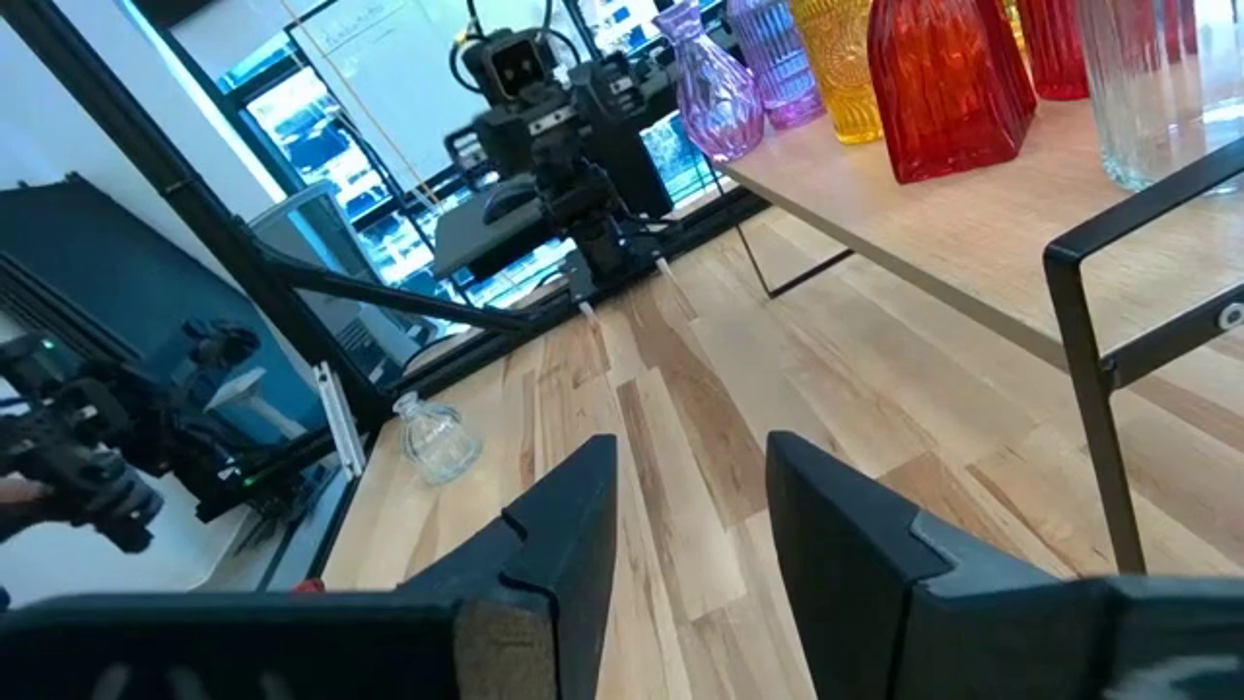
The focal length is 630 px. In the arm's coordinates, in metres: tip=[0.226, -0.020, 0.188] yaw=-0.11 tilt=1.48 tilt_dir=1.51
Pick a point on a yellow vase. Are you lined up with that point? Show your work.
Yellow vase: at (858, 127)
Going straight down, the gripper lands: below the picture
Gap right in the picture ≈ 0.113 m
Gap up in the picture ≈ 0.293 m
Picture right, in the arm's axes = (cos(yaw), sin(yaw)) = (cos(-0.11), sin(-0.11)) = (0.994, -0.110)
Picture up, in the arm's axes = (-sin(yaw), cos(yaw)) = (0.110, 0.994)
Move = gap right * picture right + gap up * picture up = 0.113 * (0.994, -0.110) + 0.293 * (0.110, 0.994) = (0.145, 0.279) m
New position = tip + move = (0.226, -0.020) + (0.145, 0.279) = (0.371, 0.259) m
Length of the move = sqrt(0.145^2 + 0.279^2) = 0.314 m
Lined up (within 0.02 m)? 0.314 >= 0.02, so no
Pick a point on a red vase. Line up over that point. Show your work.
Red vase: at (957, 100)
Going straight down, the gripper lands: below the picture
Gap right in the picture ≈ 0.129 m
Gap up in the picture ≈ 0.194 m
Picture right, in the arm's axes = (cos(yaw), sin(yaw)) = (cos(-0.11), sin(-0.11)) = (0.994, -0.110)
Picture up, in the arm's axes = (-sin(yaw), cos(yaw)) = (0.110, 0.994)
Move = gap right * picture right + gap up * picture up = 0.129 * (0.994, -0.110) + 0.194 * (0.110, 0.994) = (0.150, 0.179) m
New position = tip + move = (0.226, -0.020) + (0.150, 0.179) = (0.376, 0.159) m
Length of the move = sqrt(0.150^2 + 0.179^2) = 0.234 m
Lined up to begin with (within 0.02 m)? 0.234 >= 0.02, so no
